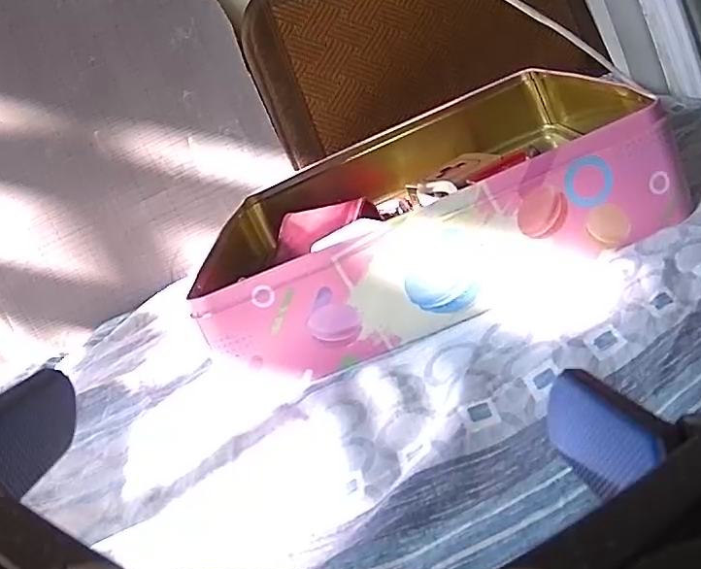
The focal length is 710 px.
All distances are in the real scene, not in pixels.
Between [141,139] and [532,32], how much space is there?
1.308 feet

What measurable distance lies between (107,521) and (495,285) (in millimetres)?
224

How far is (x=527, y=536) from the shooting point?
0.708 feet

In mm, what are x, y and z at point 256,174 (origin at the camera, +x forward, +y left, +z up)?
(664, 88, 104)

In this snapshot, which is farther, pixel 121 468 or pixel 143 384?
pixel 143 384

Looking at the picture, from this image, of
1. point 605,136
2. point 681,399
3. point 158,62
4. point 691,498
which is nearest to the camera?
point 691,498

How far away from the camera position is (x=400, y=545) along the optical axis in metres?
0.23

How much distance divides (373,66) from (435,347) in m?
0.38

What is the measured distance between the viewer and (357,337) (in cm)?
36.8

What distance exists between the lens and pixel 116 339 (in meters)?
0.60

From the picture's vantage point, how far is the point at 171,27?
61.1 centimetres

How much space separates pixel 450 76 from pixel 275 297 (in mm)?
394

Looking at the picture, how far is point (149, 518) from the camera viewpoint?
30.4cm

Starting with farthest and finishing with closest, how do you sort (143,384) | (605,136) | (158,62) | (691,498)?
(158,62) > (143,384) > (605,136) > (691,498)

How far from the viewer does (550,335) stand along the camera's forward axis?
308 millimetres

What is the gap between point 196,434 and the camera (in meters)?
0.36

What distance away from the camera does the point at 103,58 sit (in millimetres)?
602

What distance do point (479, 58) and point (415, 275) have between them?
391mm

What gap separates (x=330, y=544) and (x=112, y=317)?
0.46 meters

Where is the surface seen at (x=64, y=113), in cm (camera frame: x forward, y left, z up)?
(60.4, 26.3, 15.4)

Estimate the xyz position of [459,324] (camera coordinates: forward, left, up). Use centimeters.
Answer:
(36.0, -5.5, -2.1)

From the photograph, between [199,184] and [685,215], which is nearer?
[685,215]

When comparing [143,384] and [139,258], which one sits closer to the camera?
[143,384]
